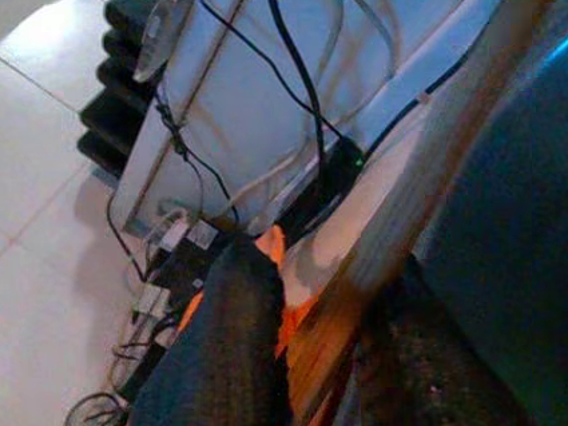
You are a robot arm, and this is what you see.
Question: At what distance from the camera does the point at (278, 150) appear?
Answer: 64.4 cm

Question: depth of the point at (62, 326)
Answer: 83.7 cm

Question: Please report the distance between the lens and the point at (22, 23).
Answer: 102.3 cm

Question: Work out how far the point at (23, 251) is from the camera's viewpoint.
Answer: 86.2 cm

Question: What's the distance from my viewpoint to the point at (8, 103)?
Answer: 95.3 cm

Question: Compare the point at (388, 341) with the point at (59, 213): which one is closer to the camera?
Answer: the point at (388, 341)

